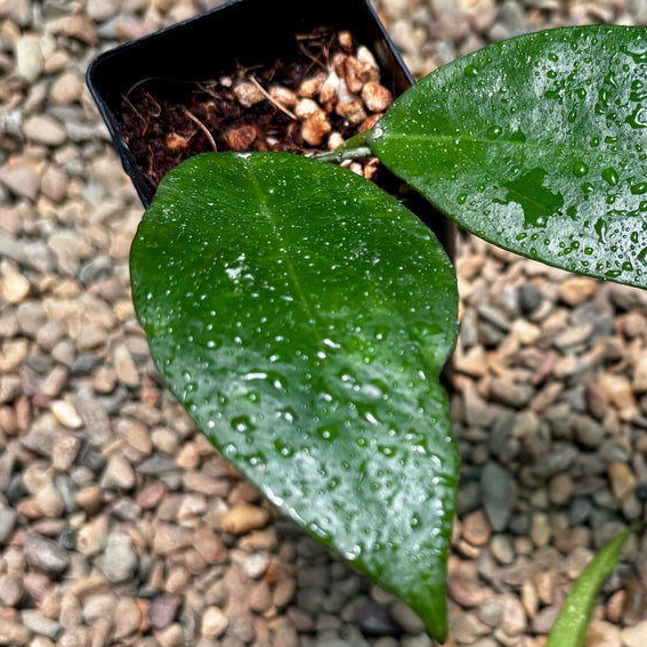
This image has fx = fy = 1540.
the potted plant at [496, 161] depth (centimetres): 34
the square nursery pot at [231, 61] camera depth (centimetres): 38
